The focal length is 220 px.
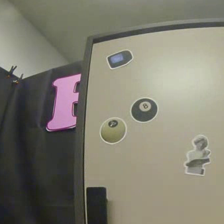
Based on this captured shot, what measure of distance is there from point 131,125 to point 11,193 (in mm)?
756

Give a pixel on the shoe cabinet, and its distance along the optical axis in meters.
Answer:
[198, 193], 0.260 meters

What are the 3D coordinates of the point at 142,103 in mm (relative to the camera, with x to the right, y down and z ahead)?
(50, -18, 356)

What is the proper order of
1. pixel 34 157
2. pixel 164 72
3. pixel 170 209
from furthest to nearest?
1. pixel 34 157
2. pixel 164 72
3. pixel 170 209

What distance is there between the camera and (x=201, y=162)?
0.917 ft

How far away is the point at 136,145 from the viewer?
326mm

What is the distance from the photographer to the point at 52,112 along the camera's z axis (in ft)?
3.21

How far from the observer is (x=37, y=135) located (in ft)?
3.07

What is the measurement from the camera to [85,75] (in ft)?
1.41

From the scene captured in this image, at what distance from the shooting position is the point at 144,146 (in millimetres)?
321

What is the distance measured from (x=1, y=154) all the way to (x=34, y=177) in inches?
9.69

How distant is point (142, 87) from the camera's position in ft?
1.21

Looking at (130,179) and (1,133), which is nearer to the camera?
(130,179)

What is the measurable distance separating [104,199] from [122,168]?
0.199 ft

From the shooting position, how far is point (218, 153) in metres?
0.28

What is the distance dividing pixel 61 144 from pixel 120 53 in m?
0.56

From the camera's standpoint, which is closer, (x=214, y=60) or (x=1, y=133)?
(x=214, y=60)

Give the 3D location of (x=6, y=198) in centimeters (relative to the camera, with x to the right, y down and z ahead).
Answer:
(-48.5, 39.8, 80.7)
